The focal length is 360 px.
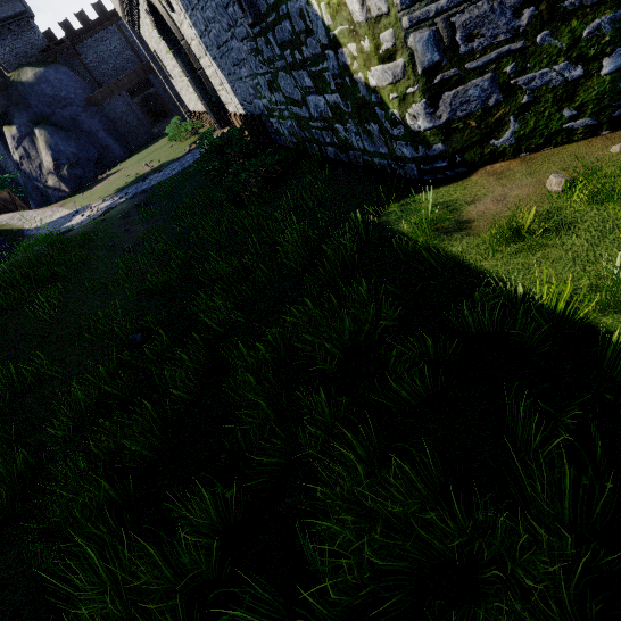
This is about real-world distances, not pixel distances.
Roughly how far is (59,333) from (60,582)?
4.98m

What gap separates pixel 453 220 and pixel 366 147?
3.18 metres

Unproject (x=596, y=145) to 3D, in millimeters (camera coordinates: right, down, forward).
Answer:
(3952, -2293, 4820)

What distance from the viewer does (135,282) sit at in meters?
8.58

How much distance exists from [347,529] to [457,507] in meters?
0.83

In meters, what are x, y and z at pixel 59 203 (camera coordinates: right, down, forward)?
(-20.72, -8.97, 30.11)

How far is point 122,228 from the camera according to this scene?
1267cm

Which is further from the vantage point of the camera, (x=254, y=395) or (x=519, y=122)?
(x=519, y=122)

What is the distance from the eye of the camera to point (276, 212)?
27.4 feet

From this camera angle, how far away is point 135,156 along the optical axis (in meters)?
32.0

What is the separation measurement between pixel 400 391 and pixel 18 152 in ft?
148

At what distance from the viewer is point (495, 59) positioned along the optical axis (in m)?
4.65

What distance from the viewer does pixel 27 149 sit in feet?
112

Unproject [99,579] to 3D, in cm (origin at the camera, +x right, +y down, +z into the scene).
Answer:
(-192, 243, 350)

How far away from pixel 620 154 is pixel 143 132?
42.7 metres

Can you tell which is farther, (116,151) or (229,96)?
(116,151)

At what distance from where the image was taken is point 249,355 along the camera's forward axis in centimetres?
510

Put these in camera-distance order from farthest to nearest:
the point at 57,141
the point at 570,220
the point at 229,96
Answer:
the point at 57,141
the point at 229,96
the point at 570,220

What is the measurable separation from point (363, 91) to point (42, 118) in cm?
4059

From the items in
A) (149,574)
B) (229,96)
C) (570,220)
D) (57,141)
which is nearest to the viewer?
(149,574)

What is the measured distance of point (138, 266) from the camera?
9066 millimetres

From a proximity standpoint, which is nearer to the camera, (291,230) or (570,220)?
(570,220)

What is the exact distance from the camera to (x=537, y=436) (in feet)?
9.19
